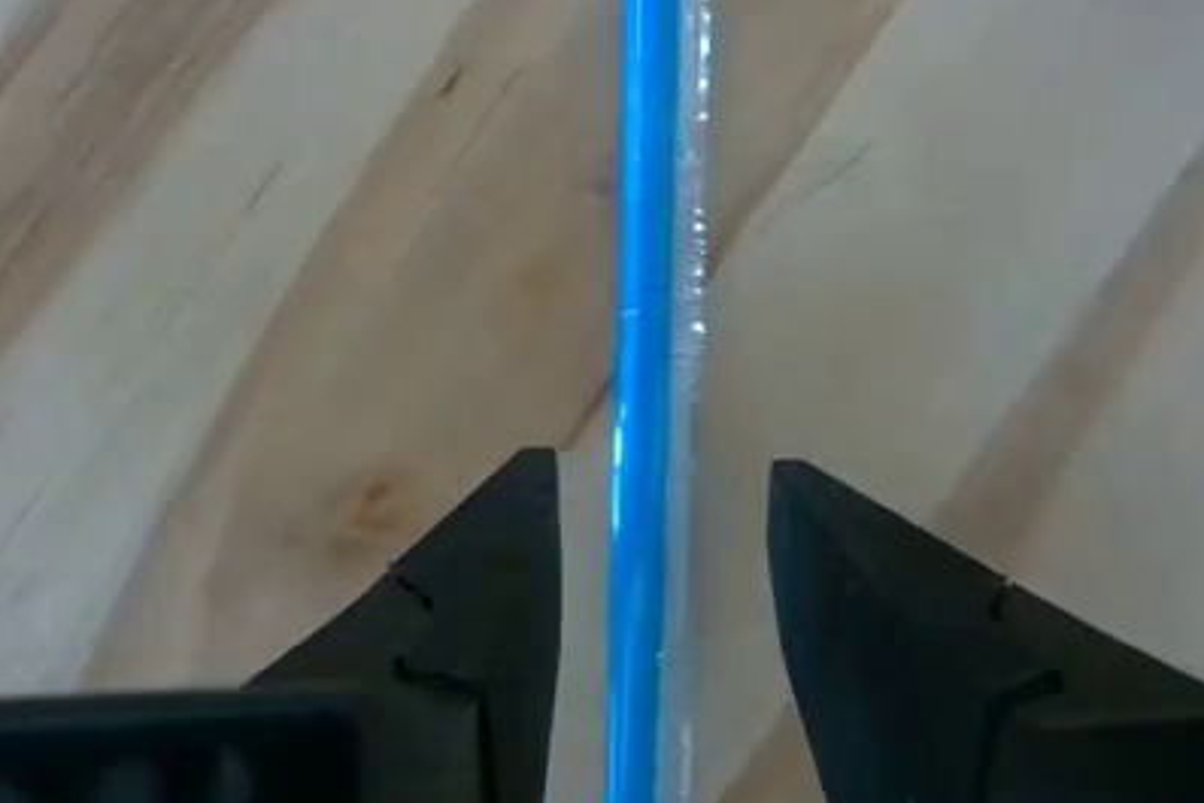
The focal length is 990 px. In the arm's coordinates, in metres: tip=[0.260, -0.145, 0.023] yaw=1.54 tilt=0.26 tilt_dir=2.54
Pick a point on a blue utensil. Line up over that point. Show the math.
Blue utensil: pixel (653, 228)
Where the gripper would land: (649, 458)
Gap right in the image ≈ 0.000 m
Gap up in the image ≈ 0.029 m
Image right, in the arm's axes = (cos(yaw), sin(yaw)) = (cos(1.54), sin(1.54)) = (0.031, 1.000)
Image up, in the arm's axes = (-sin(yaw), cos(yaw)) = (-1.000, 0.031)
Move = gap right × image right + gap up × image up = 0.000 × (0.031, 1.000) + 0.029 × (-1.000, 0.031) = (-0.029, 0.001) m
New position = tip + move = (0.260, -0.145) + (-0.029, 0.001) = (0.231, -0.144) m
Distance to move = √((-0.029)² + 0.001²) = 0.029 m
Lined up before moving (within 0.02 m)? 0.029 ≥ 0.02, so no
